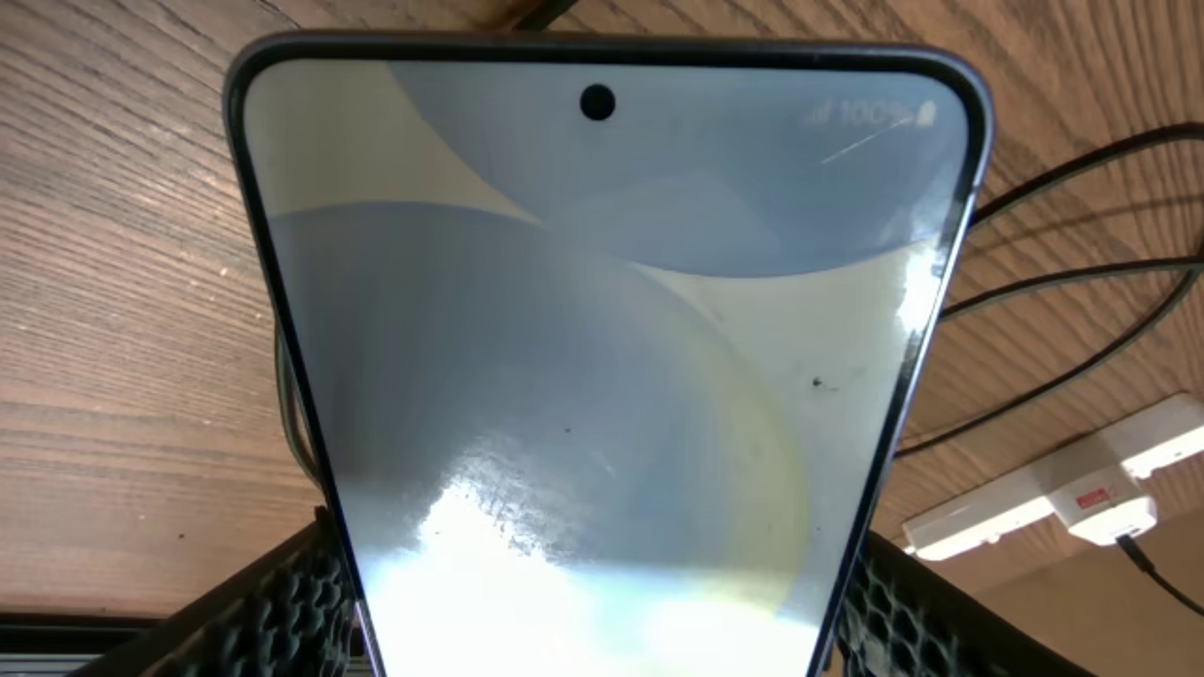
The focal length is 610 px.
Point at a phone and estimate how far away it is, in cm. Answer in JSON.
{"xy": [608, 236], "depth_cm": 6.7}
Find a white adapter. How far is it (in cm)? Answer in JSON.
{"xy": [1077, 486], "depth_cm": 40.1}
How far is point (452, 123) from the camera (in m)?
0.062
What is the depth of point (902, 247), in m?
0.065
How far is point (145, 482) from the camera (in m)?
0.249
